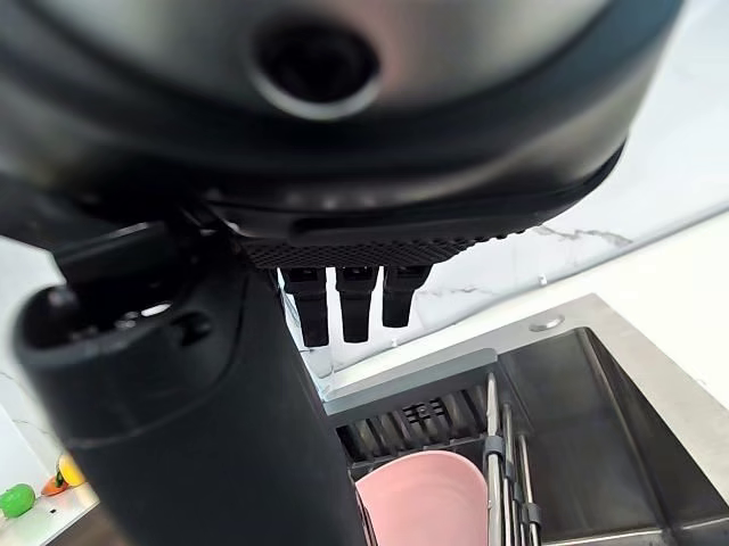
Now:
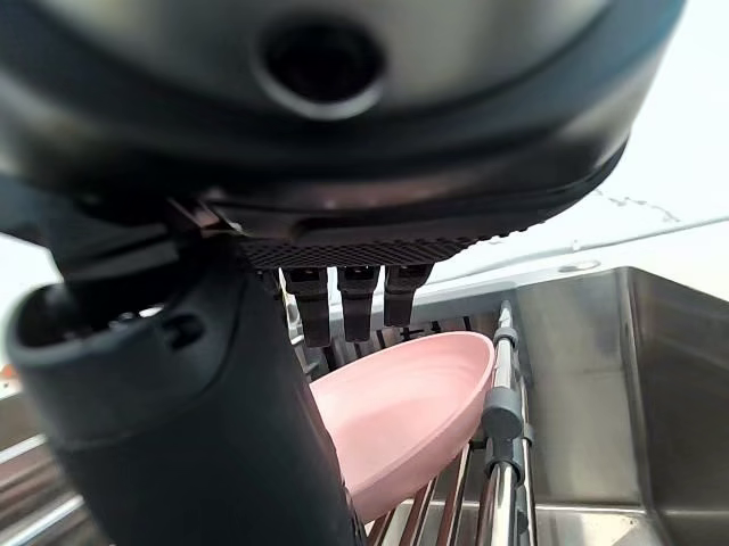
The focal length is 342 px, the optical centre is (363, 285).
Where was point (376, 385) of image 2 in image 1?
[417, 475]
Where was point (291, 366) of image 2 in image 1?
on the gripper
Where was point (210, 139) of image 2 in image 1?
on the gripper
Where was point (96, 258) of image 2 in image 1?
on the gripper
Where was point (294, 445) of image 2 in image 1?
on the gripper
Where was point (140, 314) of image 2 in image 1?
on the gripper
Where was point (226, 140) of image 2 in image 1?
on the gripper
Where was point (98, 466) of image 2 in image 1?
on the gripper
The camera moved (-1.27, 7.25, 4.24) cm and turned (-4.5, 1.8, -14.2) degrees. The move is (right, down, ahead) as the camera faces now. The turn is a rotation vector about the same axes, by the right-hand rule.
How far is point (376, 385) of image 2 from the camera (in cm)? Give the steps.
In image 1: (417, 475)
Lens distortion: small
Without the rotation = (417, 475) rotated by (4.5, -1.8, 14.2) degrees = (361, 447)
Parallax in y = 447 - 385 = 62 px
Pixels from centre = 447 - 285 = 162 px
Depth = (focal length × move down - pixels from centre × move ahead) / parallax = (342 × 7.25 - 162 × 4.24) / 62 = (2479.5 - 686.88) / 62 = 1792.62 / 62 = 28.9 cm
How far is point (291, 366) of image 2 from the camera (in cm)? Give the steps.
In image 1: it moves with the camera, so can't triangulate
Depth by eye ≈ 7.1 cm
